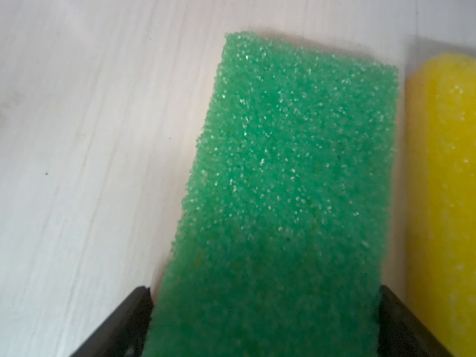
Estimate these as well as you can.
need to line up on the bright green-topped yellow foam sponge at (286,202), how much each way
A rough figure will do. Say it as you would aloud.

Eight millimetres to the right and twenty-nine millimetres up.

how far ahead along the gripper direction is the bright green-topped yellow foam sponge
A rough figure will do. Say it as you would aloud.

Thirteen millimetres.

